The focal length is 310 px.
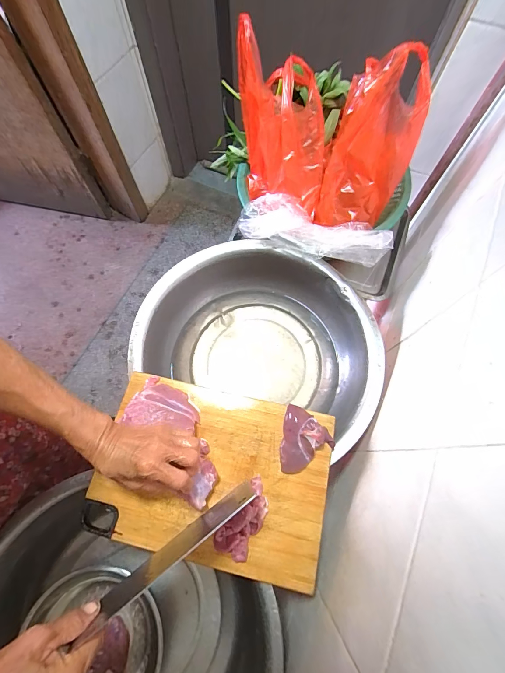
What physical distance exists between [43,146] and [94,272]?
479 mm

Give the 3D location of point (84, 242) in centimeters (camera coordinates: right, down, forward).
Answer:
(-74.7, -41.9, 137.6)

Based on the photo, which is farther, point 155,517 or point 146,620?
point 146,620

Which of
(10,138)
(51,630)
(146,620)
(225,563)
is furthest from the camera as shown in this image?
(10,138)

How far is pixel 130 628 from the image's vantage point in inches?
19.15

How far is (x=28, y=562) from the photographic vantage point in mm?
467

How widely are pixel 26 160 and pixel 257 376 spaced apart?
4.342 feet

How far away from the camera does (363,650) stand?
10.86 inches

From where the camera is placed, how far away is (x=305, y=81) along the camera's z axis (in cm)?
59.8

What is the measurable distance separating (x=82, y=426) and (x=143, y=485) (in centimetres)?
10.3

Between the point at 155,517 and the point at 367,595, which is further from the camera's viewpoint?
the point at 155,517

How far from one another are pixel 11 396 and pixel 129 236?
121.9 centimetres

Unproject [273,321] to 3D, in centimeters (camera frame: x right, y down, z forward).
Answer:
(4.5, -3.3, 66.8)

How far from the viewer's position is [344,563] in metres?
0.388

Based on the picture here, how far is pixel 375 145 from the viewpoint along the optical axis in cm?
54.1

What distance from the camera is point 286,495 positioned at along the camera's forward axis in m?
0.437

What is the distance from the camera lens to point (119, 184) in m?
1.272

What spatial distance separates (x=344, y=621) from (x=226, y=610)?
0.253 m

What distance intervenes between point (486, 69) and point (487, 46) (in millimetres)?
38

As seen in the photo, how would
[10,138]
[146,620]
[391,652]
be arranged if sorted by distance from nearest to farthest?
[391,652], [146,620], [10,138]

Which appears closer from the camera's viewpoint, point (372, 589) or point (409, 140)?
point (372, 589)

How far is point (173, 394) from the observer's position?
0.477 m

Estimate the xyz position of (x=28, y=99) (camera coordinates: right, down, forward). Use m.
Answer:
(-0.741, -0.783, 1.024)
